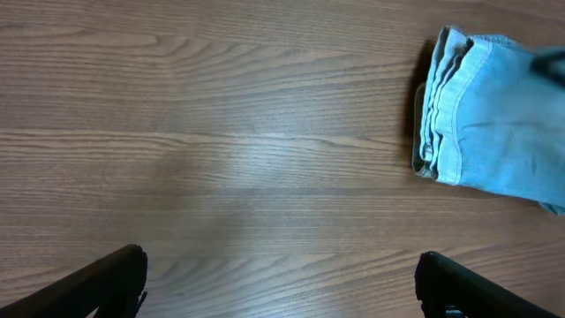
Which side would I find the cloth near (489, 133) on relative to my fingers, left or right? Right
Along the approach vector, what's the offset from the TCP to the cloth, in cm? 31.7 cm
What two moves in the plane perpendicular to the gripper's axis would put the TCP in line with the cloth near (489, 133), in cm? Right: 29.8 cm and down: 7.6 cm
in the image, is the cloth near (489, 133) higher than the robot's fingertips Yes
